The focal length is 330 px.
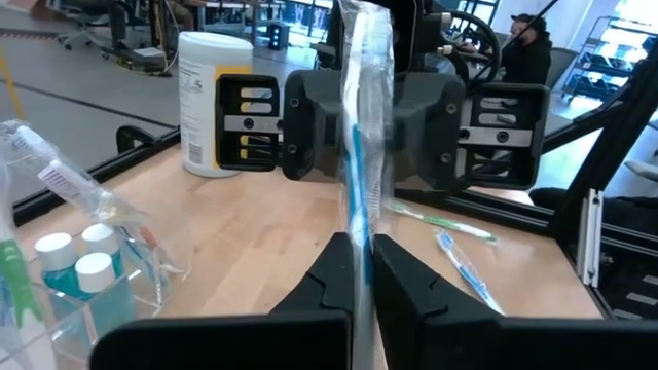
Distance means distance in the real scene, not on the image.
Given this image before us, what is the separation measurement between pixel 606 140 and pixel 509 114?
43.2 cm

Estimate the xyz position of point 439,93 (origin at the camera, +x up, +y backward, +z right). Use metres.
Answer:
(0.047, -0.165, 0.053)

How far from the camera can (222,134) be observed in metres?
0.20

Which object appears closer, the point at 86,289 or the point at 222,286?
the point at 86,289

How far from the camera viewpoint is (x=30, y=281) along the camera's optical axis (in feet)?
0.74

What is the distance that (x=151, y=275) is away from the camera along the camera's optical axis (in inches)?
12.24

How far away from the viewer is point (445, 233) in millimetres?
520

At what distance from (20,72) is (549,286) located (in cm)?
444.1

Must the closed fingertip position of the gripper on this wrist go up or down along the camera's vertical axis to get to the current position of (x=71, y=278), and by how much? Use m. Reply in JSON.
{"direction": "down", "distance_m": 0.049}

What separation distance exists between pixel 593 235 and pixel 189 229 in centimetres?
58.8

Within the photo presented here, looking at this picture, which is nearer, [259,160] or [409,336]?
[409,336]

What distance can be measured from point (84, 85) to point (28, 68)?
2.309ft

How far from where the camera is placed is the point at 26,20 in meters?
4.37

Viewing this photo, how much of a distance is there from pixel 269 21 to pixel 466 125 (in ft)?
16.13

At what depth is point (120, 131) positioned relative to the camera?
581 millimetres

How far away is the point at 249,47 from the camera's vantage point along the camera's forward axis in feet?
1.62

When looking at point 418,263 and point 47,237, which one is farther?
point 47,237

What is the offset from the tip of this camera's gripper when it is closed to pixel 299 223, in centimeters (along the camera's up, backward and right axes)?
(-3.2, -37.5, -5.7)

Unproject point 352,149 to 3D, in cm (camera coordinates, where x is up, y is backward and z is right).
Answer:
(1.3, -11.5, 0.7)

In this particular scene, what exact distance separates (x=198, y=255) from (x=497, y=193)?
22.58 inches

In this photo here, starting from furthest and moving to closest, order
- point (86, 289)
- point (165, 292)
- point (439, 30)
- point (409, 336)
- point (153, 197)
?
point (153, 197), point (165, 292), point (86, 289), point (439, 30), point (409, 336)

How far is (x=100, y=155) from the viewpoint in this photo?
216.5 cm

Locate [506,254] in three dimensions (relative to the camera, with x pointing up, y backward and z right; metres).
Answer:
(-0.101, -0.507, 0.268)

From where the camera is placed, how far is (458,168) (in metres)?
0.19

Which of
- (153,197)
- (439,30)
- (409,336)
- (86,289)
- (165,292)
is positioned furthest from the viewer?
(153,197)

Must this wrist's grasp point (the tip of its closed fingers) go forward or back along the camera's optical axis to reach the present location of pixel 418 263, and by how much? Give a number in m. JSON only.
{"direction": "back", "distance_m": 0.028}

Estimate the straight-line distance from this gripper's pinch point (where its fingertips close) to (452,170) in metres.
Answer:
0.09
